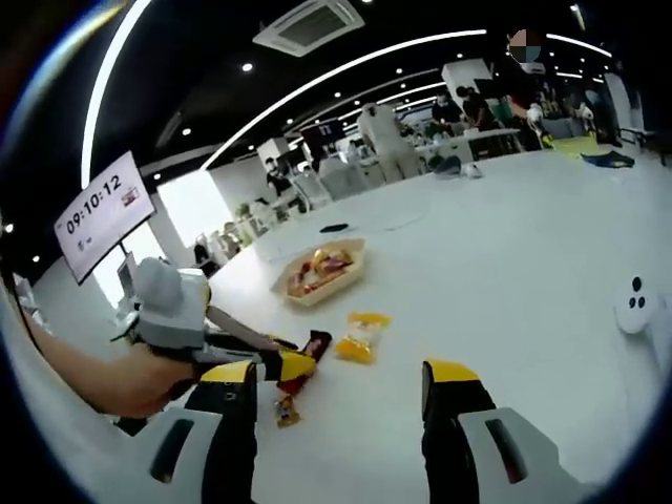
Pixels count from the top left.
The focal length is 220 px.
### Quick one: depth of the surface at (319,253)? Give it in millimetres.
464

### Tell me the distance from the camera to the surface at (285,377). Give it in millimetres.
200

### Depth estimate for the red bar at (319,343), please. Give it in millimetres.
268

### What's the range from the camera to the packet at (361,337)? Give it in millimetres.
242

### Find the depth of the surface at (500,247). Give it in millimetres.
285

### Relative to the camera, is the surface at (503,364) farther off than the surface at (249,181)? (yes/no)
No

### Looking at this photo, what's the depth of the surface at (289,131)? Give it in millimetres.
5090

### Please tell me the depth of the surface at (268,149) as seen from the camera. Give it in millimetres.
5032

